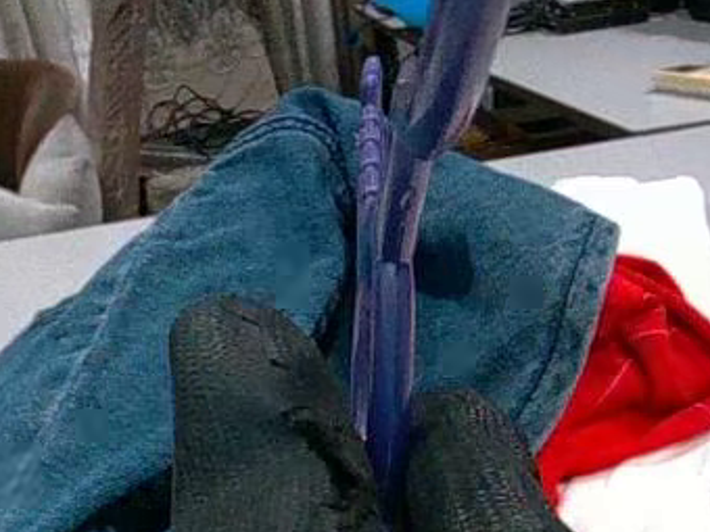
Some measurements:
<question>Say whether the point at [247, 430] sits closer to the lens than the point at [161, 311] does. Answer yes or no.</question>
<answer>Yes</answer>
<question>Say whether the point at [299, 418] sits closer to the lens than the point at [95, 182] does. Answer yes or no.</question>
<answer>Yes</answer>
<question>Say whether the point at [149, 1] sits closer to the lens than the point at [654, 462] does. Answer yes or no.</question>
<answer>No</answer>
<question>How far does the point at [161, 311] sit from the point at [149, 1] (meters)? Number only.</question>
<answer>1.189</answer>
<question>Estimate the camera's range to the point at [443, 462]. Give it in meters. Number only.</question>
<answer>0.078</answer>
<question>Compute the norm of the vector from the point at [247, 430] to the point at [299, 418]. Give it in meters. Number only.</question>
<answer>0.004</answer>
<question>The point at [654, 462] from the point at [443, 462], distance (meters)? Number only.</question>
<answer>0.172</answer>
